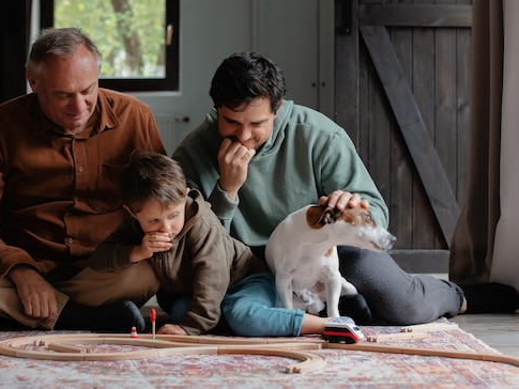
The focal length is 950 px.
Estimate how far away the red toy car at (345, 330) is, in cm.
217.6
